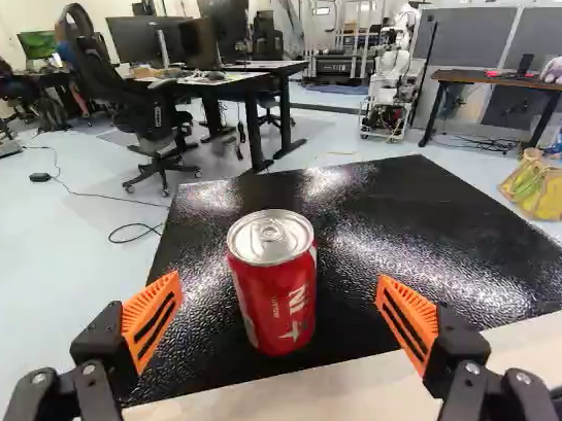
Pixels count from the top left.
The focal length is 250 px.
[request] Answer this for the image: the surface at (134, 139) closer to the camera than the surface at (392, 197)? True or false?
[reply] false
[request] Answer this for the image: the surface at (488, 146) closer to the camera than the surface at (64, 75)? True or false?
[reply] true
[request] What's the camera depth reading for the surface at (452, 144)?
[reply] 2.69 m
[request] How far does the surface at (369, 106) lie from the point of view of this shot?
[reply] 2.73 m
